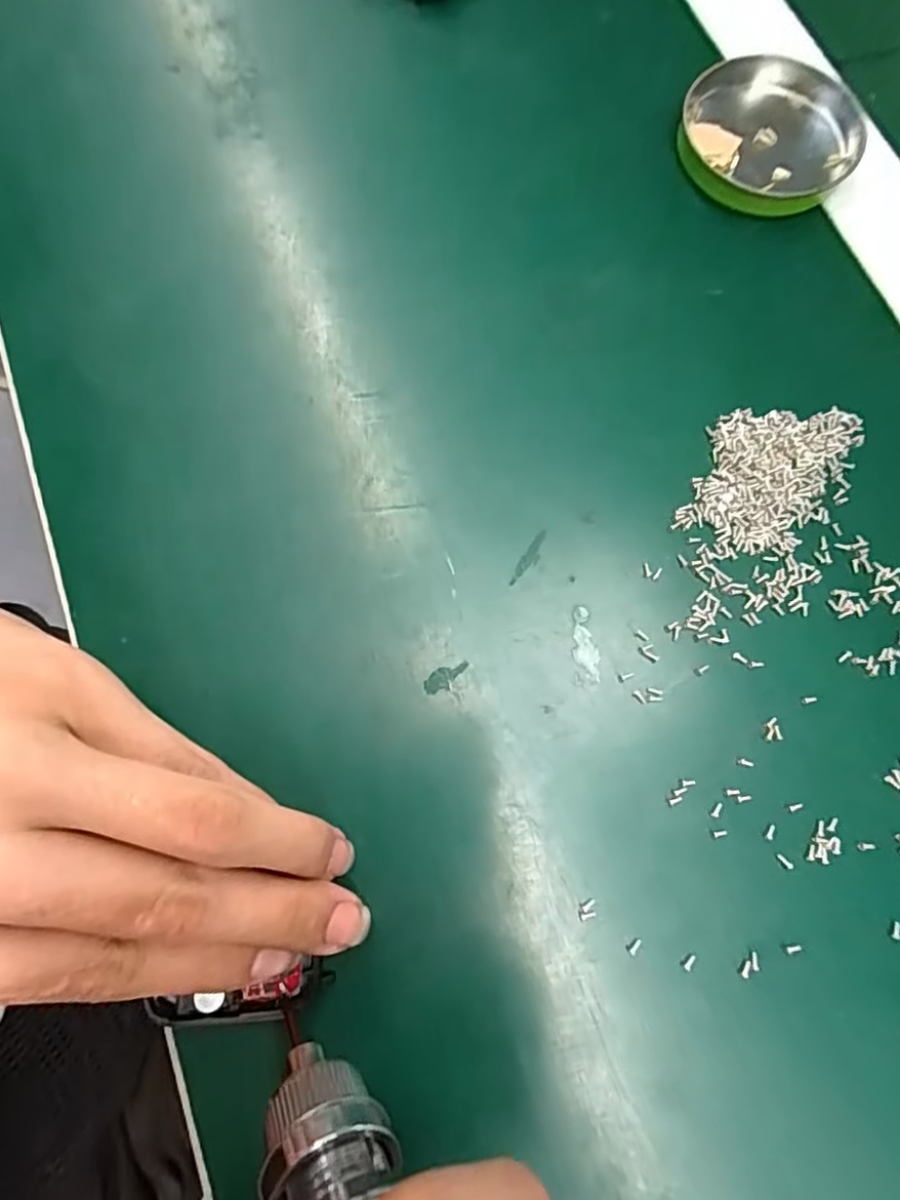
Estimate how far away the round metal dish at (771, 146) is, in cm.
23.0
